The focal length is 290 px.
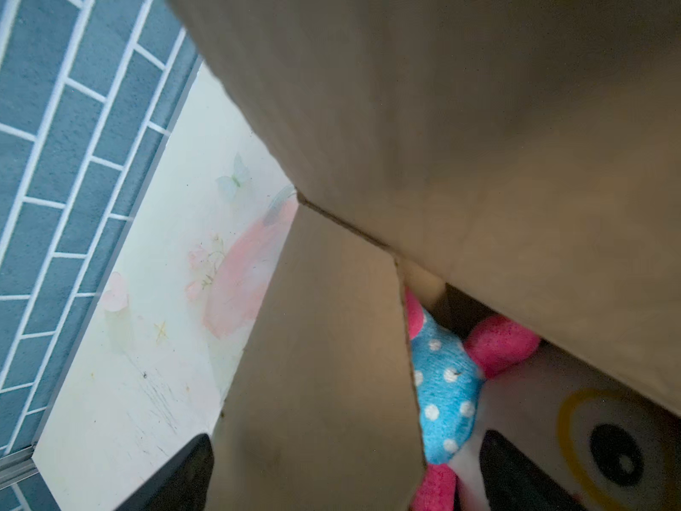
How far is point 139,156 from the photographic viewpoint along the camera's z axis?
0.389 m

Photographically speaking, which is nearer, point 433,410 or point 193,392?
point 433,410

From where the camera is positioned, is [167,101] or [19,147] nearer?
[19,147]

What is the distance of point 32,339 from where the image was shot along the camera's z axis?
39.4 centimetres

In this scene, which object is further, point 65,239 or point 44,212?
point 65,239

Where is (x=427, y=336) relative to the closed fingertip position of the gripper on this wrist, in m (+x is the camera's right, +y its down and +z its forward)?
(0.050, -0.014, 0.072)

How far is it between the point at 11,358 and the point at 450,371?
0.564 m

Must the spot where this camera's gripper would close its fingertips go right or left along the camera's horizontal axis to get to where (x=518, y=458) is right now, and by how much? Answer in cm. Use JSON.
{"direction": "right", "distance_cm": 4.8}

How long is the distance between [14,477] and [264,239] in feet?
1.928

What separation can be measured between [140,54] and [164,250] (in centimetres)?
20.2

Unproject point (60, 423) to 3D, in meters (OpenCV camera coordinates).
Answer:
(-0.425, 0.238, 0.420)

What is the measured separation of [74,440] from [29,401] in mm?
106

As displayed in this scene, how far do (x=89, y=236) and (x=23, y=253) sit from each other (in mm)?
64

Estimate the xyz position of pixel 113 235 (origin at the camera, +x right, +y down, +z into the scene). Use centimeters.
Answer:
(-32.2, -2.5, 41.5)

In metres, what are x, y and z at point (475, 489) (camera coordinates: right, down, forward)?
(0.062, 0.101, 0.123)

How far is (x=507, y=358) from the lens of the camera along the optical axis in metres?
0.148

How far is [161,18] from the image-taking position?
0.337 meters

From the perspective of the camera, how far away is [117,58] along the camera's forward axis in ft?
1.060

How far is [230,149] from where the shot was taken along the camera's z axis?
0.331m

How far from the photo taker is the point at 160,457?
1.121ft

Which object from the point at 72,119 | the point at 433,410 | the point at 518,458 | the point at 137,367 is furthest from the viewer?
the point at 137,367

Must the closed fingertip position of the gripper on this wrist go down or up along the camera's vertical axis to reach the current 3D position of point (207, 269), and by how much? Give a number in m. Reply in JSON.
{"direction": "up", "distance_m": 0.042}

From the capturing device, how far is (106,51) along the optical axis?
12.34 inches

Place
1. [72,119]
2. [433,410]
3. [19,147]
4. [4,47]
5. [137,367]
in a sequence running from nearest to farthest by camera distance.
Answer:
[433,410]
[4,47]
[19,147]
[72,119]
[137,367]

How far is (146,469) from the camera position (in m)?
0.350

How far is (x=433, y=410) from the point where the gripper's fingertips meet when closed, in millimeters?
77

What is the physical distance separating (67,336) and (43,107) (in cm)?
31.1
